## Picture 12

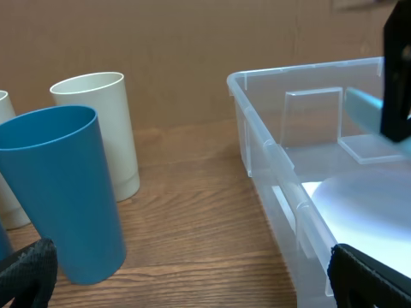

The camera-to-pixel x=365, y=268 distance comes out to 3 inches.
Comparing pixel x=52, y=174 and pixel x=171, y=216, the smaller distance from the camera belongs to pixel x=52, y=174.
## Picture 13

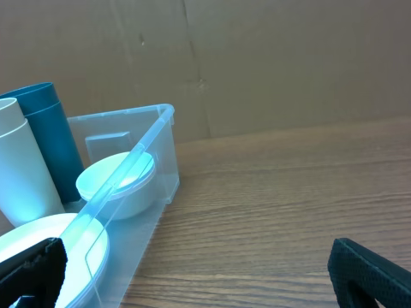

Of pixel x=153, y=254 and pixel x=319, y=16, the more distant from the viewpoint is pixel x=319, y=16.
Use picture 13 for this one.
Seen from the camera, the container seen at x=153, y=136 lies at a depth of 13 inches.
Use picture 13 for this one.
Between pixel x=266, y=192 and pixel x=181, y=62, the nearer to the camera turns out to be pixel x=266, y=192.
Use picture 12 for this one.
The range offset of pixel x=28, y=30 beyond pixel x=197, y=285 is 9 inches.
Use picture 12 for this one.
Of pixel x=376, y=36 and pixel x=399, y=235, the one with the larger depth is pixel x=376, y=36.
